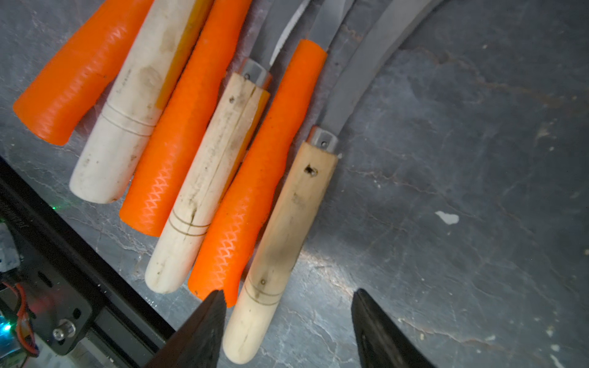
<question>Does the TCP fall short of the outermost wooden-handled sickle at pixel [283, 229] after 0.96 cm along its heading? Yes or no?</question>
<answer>yes</answer>
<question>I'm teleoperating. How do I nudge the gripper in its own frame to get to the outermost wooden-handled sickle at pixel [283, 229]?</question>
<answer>0.4 cm left, 2.2 cm up, 2.1 cm forward</answer>
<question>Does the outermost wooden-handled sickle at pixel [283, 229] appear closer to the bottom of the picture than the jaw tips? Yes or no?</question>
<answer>no</answer>
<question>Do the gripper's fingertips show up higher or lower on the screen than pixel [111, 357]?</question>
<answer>higher</answer>
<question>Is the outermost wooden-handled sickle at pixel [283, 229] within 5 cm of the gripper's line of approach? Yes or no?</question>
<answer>yes</answer>
